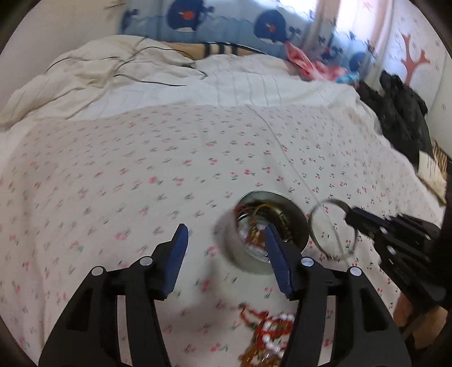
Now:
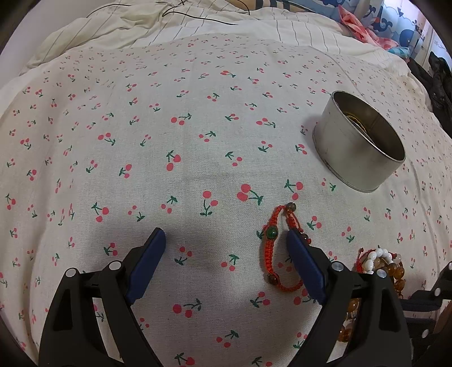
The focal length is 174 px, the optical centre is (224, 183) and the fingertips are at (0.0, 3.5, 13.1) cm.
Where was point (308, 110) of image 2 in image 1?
[224, 205]
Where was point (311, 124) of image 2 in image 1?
[225, 221]
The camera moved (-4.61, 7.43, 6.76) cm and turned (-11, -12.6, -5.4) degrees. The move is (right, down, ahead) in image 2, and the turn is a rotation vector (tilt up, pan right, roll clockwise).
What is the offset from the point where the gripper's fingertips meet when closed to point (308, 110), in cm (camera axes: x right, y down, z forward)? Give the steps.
Match in image 1: (224, 205)
Lens distortion: too large to triangulate
Depth by eye: about 17.9 cm
Right of the camera: about 10.0 cm
Down from the camera: about -8.9 cm
Offset = (right, down, depth) - fingertips = (10.0, -8.9, 17.9) - (0.0, 3.5, 13.1) = (10.0, -12.4, 4.8) cm
Between the fingers? no
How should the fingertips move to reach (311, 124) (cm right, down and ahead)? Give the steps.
Match in image 1: (225, 221)
Lens distortion: too large to triangulate
Depth by eye: about 16.7 cm
Right of the camera: about 9.6 cm
Down from the camera: about -6.6 cm
Offset = (right, down, depth) - fingertips = (9.6, -6.6, 16.7) - (0.0, 3.5, 13.1) = (9.6, -10.1, 3.6) cm
Between the fingers? no
